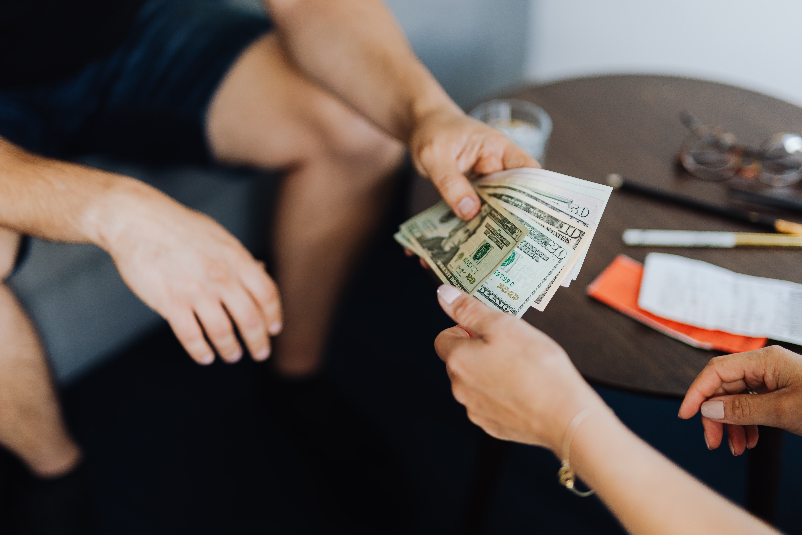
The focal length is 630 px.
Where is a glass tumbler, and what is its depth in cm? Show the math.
Position in the image: (518, 123)
Edges: (483, 102), (548, 141)
Size in the image = √((548 − 483)² + (141 − 102)²) = 76 px
True size ≈ 8.7 cm
Depth = focal length × true size ÷ size in the image = 630 × 8.7 ÷ 76 = 72.1 cm
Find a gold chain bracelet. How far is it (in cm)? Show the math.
Position in the image: (566, 447)
Edges: (568, 488), (583, 409)
Size in the image = √((583 − 568)² + (488 − 409)²) = 80 px
True size ≈ 5.5 cm
Depth = focal length × true size ÷ size in the image = 630 × 5.5 ÷ 80 = 43.3 cm
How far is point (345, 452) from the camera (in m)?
0.857
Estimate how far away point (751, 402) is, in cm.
45.5
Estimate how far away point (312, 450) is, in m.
0.880
